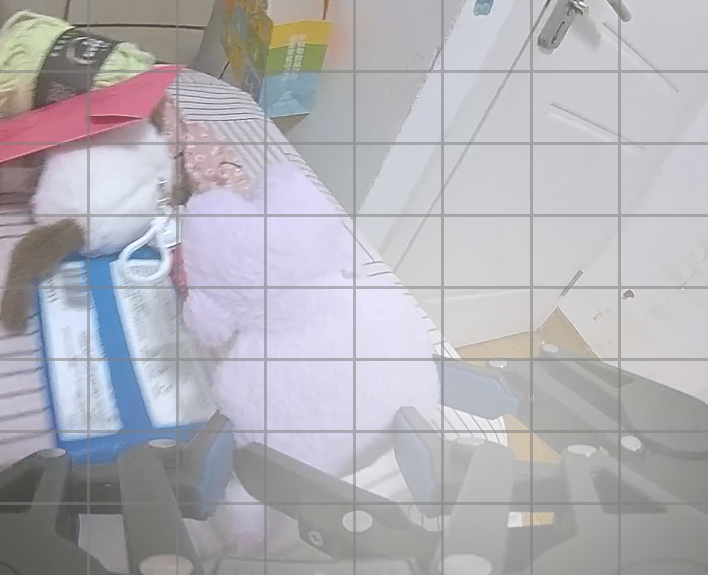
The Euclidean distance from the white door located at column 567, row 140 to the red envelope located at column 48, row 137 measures 93.7 centimetres.
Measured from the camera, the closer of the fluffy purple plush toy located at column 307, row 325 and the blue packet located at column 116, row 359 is the fluffy purple plush toy.
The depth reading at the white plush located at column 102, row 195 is 21.2 centimetres.
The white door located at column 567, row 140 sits 92.2 centimetres from the camera.
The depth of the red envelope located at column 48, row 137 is 21.5 centimetres.
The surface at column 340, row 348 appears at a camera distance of 15.0 centimetres.
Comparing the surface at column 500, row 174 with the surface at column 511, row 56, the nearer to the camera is the surface at column 511, row 56.
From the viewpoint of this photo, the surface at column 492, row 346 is 150.0 centimetres away.
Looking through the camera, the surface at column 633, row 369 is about 140.6 centimetres away.
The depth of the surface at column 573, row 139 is 92.5 centimetres.
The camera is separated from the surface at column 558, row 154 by 94.2 centimetres.
